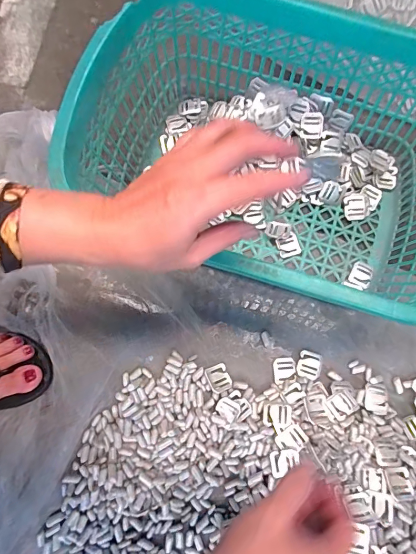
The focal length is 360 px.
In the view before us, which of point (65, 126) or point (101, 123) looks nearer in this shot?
point (65, 126)

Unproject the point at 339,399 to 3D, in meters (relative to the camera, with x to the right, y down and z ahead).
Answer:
(0.167, 0.155, 0.444)

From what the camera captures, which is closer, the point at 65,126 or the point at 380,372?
the point at 65,126

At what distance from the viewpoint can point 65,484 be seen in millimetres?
423

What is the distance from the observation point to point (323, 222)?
52.4 centimetres

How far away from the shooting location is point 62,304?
0.474m

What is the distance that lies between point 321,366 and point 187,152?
33.6cm

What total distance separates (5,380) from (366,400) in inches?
17.80

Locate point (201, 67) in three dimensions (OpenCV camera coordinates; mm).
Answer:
(-9, -295, 530)

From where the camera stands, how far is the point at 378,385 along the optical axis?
45.9 centimetres

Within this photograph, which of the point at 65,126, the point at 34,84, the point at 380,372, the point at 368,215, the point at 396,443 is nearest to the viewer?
the point at 65,126

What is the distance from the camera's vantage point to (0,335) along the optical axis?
461mm

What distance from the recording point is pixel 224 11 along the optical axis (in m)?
0.462

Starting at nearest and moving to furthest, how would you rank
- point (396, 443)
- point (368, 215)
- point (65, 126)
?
point (65, 126)
point (396, 443)
point (368, 215)

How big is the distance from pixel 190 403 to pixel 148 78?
43.3 centimetres

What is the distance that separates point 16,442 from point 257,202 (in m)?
0.435

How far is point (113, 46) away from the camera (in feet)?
1.391

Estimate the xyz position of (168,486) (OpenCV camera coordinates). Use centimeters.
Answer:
(-4.7, 25.4, 42.5)

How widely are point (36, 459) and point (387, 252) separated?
52.3 cm

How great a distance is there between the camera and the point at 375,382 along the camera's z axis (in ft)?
1.508

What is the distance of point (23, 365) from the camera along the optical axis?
0.451m

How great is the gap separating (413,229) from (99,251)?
410 mm
